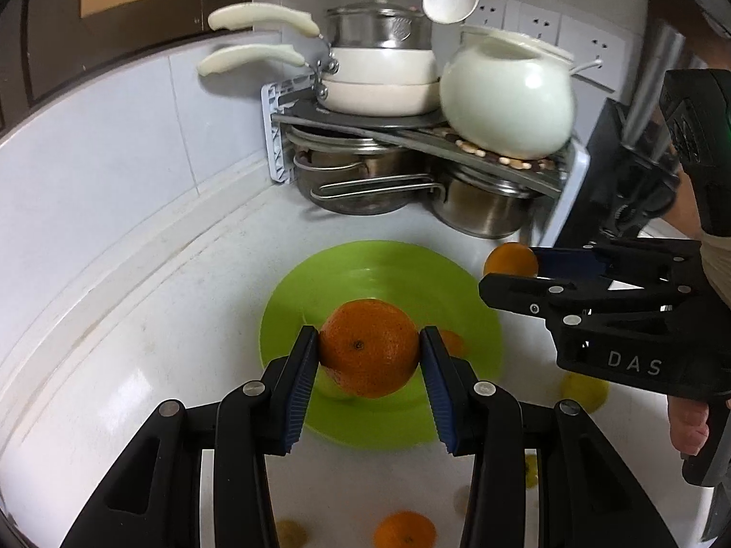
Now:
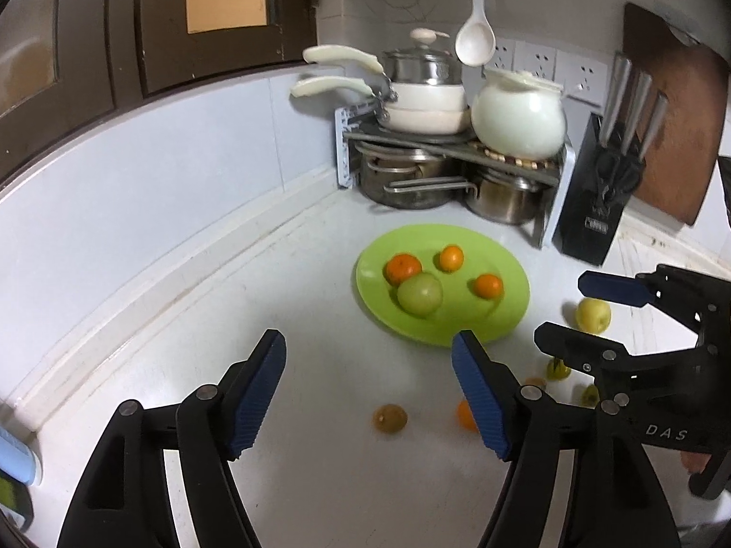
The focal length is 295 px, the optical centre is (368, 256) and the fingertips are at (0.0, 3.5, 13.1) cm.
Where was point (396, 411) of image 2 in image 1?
[293, 529]
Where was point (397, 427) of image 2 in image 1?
[295, 546]
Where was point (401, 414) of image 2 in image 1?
[300, 533]
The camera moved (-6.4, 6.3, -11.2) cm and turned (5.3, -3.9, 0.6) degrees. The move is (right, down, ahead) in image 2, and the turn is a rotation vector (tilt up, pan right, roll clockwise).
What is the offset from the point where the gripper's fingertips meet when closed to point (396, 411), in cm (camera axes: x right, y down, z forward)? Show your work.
Same point in image 1: (293, 529)
Lens distortion: too large to triangulate
Depth ~ 22.0 cm
Right of the camera ~ 2.3 cm
Down from the camera ~ 12.9 cm
Offset = (right, down, depth) - fingertips = (2.3, 12.9, 22.0) - (0.0, 3.5, 13.1) = (2.3, 9.4, 8.9) cm
Would the fingertips close on that exact spot? no
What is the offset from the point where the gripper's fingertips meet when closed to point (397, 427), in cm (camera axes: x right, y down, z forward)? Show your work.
Same point in image 1: (295, 546)
Lens distortion: too large to triangulate
Depth ~ 21.5 cm
Right of the camera ~ 2.4 cm
Down from the camera ~ 14.2 cm
Offset = (right, down, depth) - fingertips = (2.4, 14.2, 21.5) - (0.0, 3.5, 13.1) = (2.4, 10.7, 8.4) cm
Would the fingertips close on that exact spot? no
